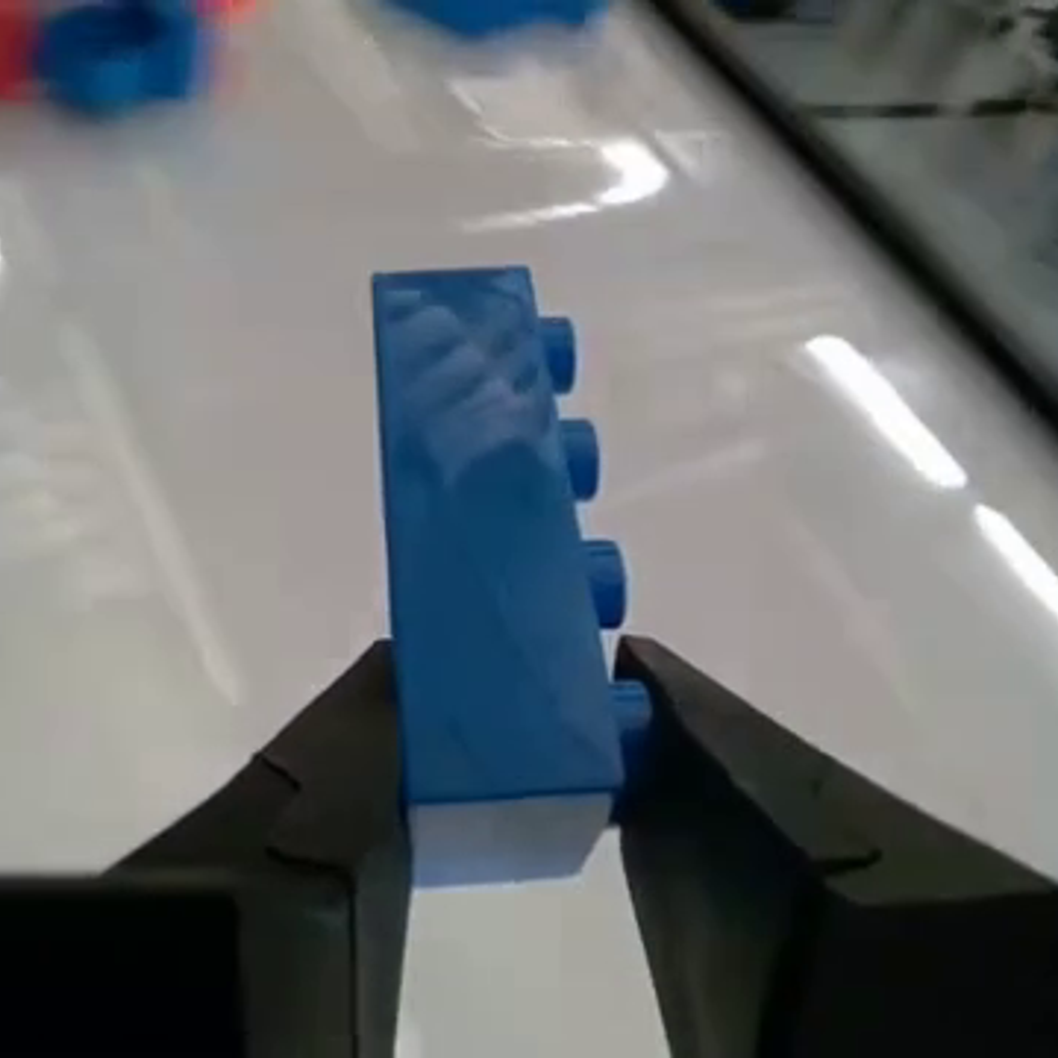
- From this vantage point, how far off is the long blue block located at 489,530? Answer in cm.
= 9.3
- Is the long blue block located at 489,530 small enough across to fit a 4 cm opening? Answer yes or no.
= Yes.
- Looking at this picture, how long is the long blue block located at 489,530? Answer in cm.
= 6.8
